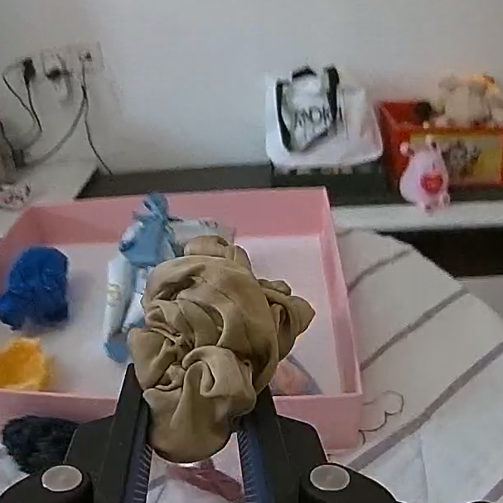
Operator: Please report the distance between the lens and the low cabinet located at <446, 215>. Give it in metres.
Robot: about 1.11 m
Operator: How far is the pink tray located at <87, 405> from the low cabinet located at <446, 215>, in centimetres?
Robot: about 108 cm
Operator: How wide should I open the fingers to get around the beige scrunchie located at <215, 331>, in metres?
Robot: about 0.03 m
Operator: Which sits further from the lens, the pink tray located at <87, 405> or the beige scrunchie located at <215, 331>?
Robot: the pink tray
